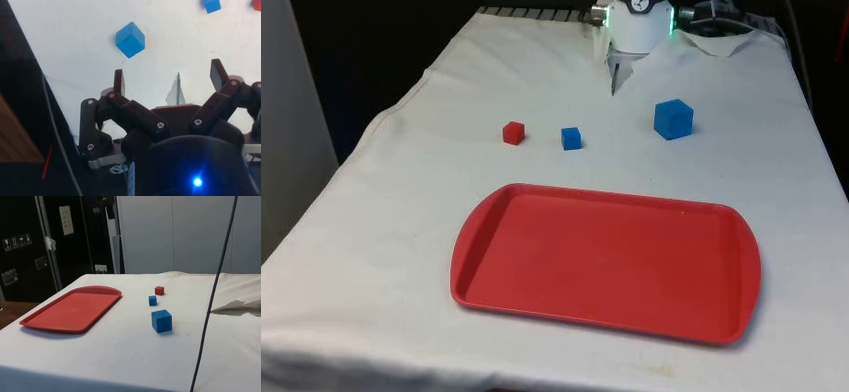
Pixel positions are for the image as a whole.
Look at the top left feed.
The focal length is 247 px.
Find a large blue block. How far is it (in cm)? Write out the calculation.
Position in the image: (130, 39)
Opposite edges: (121, 28), (138, 52)
Size in pixels = √((138 − 121)² + (52 − 28)²) = 29 px
Real size ≈ 6.7 cm
Depth = focal length × real size ÷ size in pixels = 247 × 6.7 ÷ 29 = 57.1 cm
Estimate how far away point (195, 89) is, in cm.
73.3
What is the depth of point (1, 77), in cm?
160.7
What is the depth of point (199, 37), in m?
0.598
